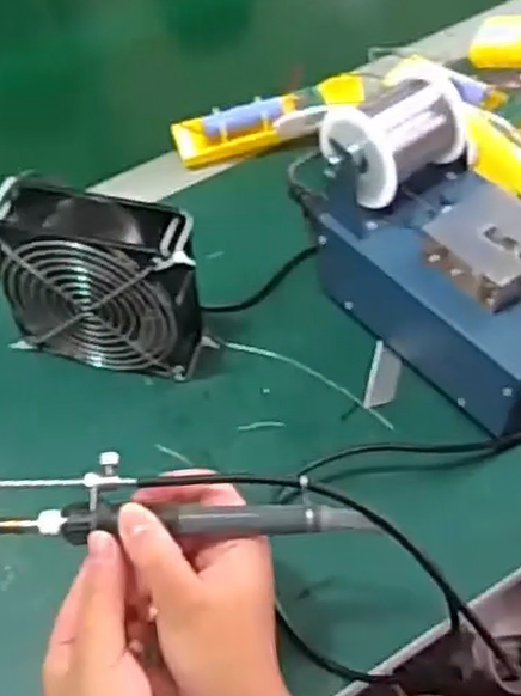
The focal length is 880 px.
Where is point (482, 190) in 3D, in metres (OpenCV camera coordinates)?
(0.146, -0.102, 0.589)

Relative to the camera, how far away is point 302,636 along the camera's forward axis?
0.481 metres

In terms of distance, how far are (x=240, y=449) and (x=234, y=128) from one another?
0.283m

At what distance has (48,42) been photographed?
3.756 feet

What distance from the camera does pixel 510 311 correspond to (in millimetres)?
534

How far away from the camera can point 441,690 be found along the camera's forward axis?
903 millimetres

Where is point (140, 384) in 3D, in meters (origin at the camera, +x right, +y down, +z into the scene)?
(-0.081, 0.026, 0.596)

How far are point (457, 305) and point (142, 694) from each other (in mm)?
310

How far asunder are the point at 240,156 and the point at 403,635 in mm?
407

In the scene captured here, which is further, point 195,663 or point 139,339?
point 139,339

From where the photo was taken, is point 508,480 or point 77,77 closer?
point 508,480

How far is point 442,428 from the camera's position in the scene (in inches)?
22.00

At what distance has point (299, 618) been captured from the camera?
48.9cm

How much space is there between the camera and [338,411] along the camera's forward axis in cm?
57.9

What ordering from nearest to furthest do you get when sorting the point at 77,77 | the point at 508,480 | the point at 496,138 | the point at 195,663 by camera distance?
the point at 195,663 < the point at 508,480 < the point at 496,138 < the point at 77,77

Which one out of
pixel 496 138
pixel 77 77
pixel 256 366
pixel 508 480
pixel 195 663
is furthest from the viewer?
pixel 77 77

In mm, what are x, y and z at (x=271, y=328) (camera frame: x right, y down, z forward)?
(8, -13, 626)

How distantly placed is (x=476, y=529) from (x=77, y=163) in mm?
892

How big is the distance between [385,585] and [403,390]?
137mm

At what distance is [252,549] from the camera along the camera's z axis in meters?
0.401

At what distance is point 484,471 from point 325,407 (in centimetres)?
11.1

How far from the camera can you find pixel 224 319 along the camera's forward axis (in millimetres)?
634

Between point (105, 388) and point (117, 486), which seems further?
point (105, 388)
